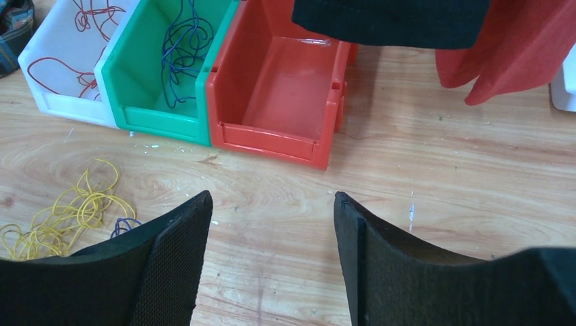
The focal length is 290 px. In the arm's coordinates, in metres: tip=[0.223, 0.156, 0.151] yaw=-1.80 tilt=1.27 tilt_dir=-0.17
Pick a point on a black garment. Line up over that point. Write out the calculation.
Black garment: pixel (433, 24)
Spot straight below the gripper: (306, 239)
Error right in the image ~ 0.079 m
Error up in the image ~ 0.066 m
Image right, in the arm's axes = (cos(yaw), sin(yaw)) = (cos(-1.80), sin(-1.80)) = (-0.227, -0.974)
Image up, in the arm's axes = (-sin(yaw), cos(yaw)) = (0.974, -0.227)
Move = error right * image right + error up * image up = 0.079 * (-0.227, -0.974) + 0.066 * (0.974, -0.227) = (0.046, -0.092) m
Target = tip + move = (0.223, 0.156) + (0.046, -0.092) = (0.269, 0.064) m
Distance to move = sqrt(0.046**2 + (-0.092)**2) = 0.103 m
Lined up before the move (within 0.02 m)? 0.103 >= 0.02, so no
